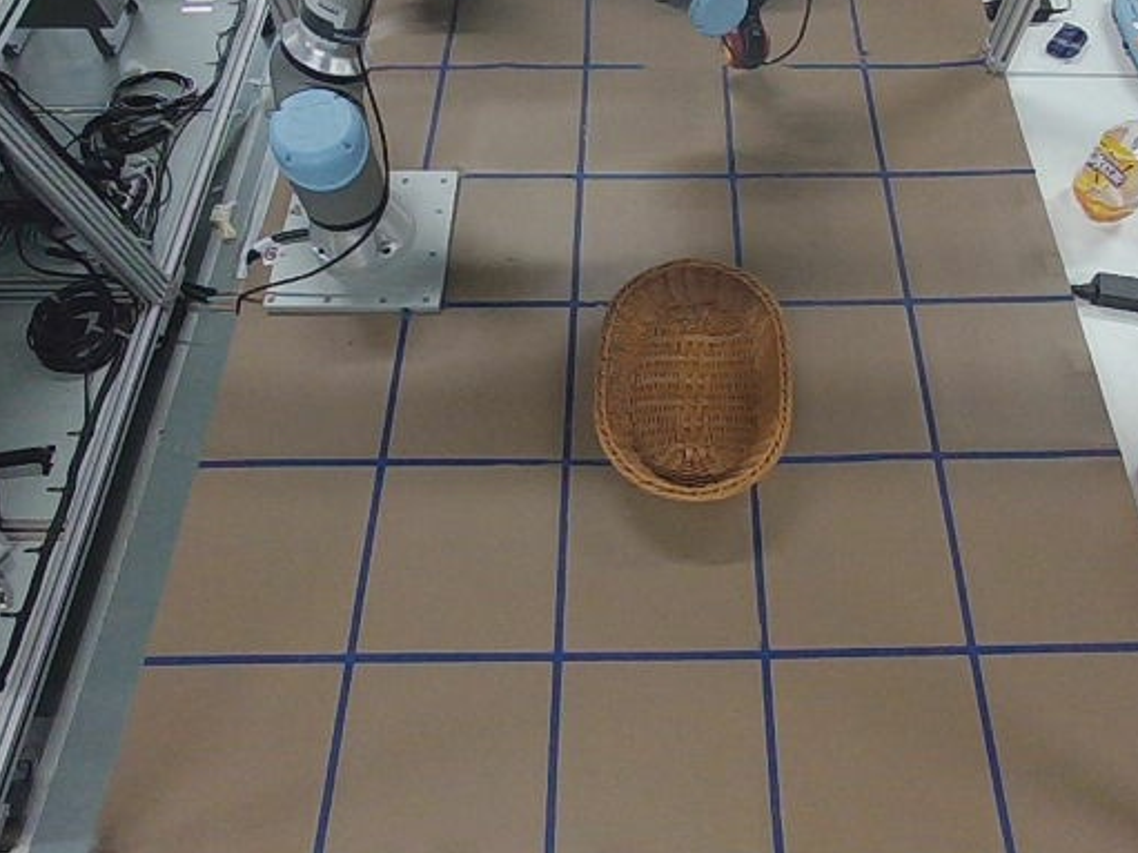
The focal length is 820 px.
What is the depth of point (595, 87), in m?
1.39
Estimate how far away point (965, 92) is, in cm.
138.4
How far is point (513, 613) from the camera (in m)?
0.97
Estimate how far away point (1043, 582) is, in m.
0.98
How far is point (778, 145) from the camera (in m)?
1.33
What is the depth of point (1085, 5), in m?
1.60
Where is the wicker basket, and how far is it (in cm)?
(695, 384), 109.2 cm
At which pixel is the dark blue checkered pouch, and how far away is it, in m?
(1067, 41), 1.520 m
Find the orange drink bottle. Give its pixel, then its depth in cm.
(1127, 161), 125.2 cm
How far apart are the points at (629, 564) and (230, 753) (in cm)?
48.1
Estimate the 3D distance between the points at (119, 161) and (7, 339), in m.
0.52
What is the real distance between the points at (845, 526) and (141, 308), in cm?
176.2
